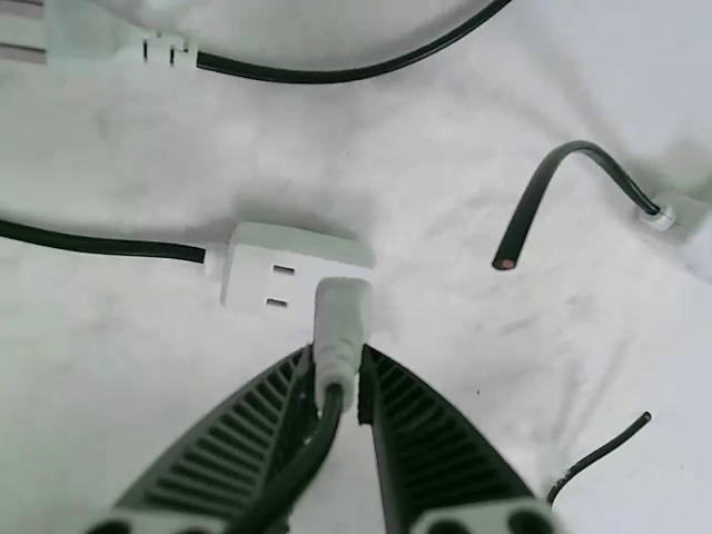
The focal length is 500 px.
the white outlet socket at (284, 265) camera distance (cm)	18.1
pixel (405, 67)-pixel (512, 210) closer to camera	pixel (405, 67)
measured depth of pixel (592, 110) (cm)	19.9
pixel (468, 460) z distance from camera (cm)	8.9
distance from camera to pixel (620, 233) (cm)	22.4
